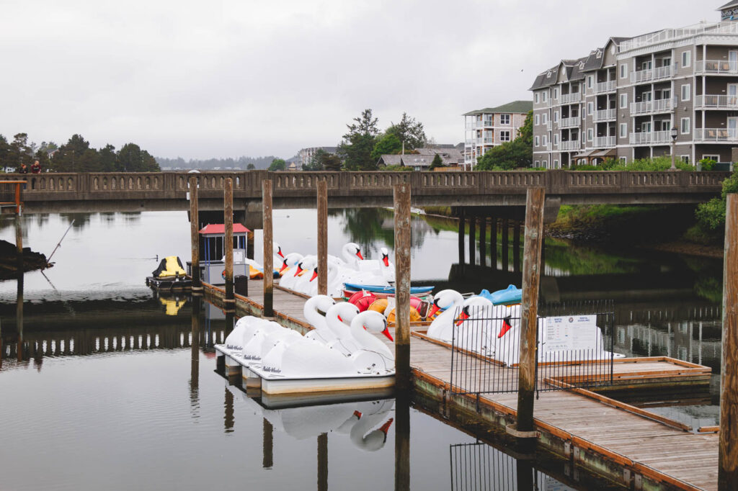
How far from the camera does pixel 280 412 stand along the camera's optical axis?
62.5ft

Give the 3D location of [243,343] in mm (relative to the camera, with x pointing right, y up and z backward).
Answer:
(-3428, -2682, -22359)

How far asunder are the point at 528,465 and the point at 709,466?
341 cm

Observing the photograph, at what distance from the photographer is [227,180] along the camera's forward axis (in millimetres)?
33562

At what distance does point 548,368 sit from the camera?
65.1ft

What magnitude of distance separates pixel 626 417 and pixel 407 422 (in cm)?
490

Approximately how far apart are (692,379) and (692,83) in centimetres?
4759

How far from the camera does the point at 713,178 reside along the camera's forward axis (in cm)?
4862

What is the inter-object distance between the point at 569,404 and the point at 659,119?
185 ft

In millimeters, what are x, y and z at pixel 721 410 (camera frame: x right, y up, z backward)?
(4731, -2209, -11000)

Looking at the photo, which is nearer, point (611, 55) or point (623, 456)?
point (623, 456)

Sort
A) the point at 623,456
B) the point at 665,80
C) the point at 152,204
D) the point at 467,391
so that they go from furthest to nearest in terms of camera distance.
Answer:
1. the point at 665,80
2. the point at 152,204
3. the point at 467,391
4. the point at 623,456

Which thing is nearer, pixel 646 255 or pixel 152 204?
pixel 152 204

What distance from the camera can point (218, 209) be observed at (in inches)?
1588

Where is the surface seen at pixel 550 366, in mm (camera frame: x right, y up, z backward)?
(4413, -2957, -19969)

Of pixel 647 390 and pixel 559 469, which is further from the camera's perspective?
pixel 647 390

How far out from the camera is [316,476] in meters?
15.6

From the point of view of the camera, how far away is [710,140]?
203 feet

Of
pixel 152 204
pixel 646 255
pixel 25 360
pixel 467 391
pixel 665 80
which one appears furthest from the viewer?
pixel 665 80

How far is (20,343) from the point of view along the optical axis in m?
27.9

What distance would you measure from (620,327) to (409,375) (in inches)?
536

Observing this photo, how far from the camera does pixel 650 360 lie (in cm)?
2162

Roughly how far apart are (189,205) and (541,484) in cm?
2849
